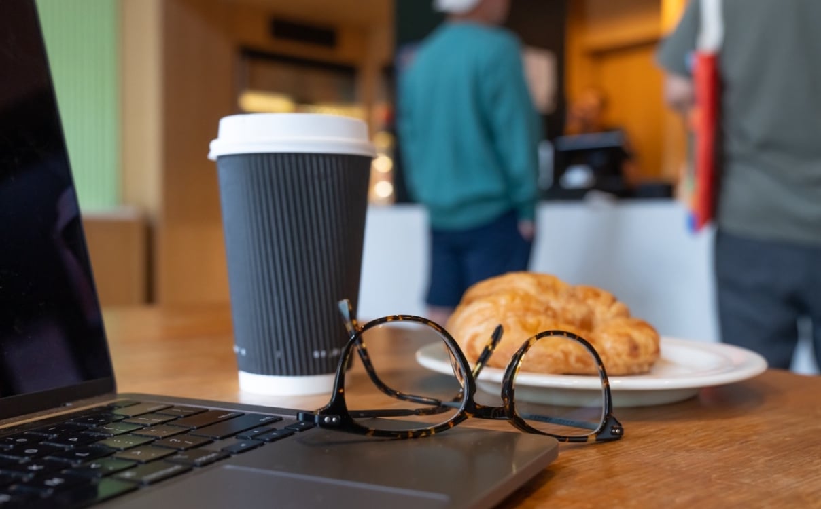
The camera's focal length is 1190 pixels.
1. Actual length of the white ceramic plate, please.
0.183 m, roughly.
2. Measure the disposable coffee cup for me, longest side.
My estimate is 0.149 m.
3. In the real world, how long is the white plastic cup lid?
That's around 0.078 m.
